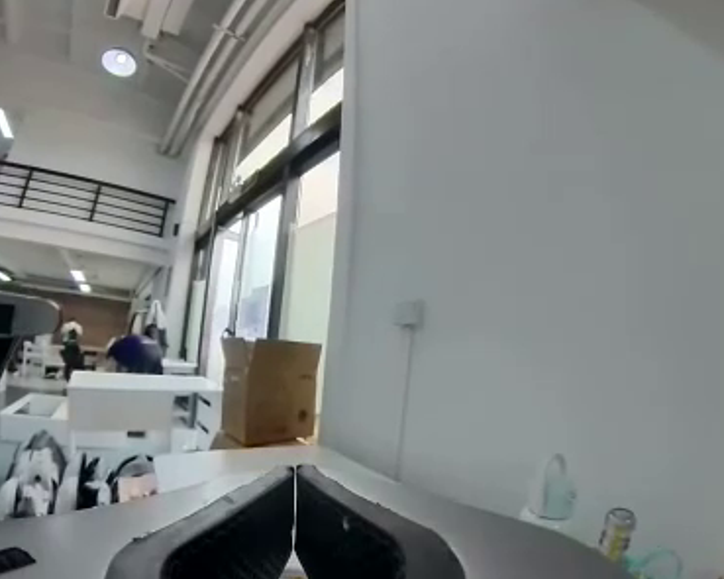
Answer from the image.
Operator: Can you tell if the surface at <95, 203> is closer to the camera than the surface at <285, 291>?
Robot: No
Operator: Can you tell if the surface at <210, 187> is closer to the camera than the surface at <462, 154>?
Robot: No
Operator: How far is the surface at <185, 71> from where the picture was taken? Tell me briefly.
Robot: It's about 362 centimetres away.
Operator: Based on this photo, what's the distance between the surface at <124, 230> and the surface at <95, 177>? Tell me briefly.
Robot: The distance is about 119 centimetres.
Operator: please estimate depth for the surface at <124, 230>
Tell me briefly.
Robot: I'd estimate 403 centimetres.
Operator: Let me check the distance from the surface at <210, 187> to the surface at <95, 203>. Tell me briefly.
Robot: Approximately 219 centimetres.
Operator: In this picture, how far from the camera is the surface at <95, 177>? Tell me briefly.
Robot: That's 378 centimetres.
